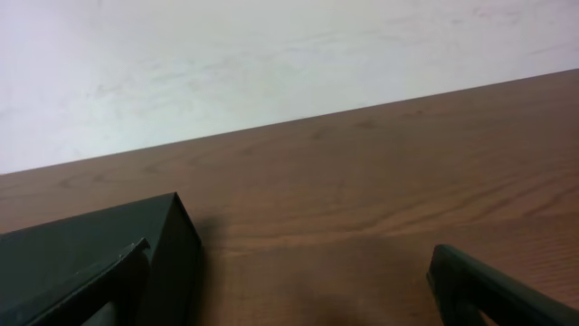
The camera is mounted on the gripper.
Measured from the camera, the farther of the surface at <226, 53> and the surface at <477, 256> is the surface at <226, 53>.
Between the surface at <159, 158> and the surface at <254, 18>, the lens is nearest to the surface at <254, 18>.
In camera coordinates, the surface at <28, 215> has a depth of 51.7 centimetres.
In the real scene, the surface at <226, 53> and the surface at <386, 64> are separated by 30.5 centimetres, point to point.
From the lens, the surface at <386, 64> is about 55.7 centimetres away.
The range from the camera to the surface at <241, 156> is 53.8 centimetres.
